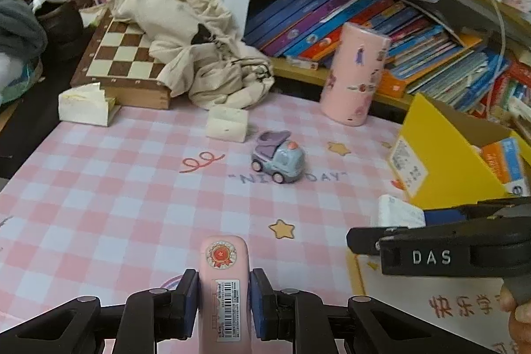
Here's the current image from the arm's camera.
[request] If the grey-purple toy car and the pink eraser were towed in a line straight toward the camera, would the pink eraser be in front?
[reply] yes
[request] After spinning the image half a turn, is the yellow cardboard box @ 435,160 on the left-hand side?
[reply] yes
[request] Moving straight at a fixed speed, which of the pink eraser or the white charger block @ 227,123 would take the camera fewer seconds to touch?
[reply] the pink eraser
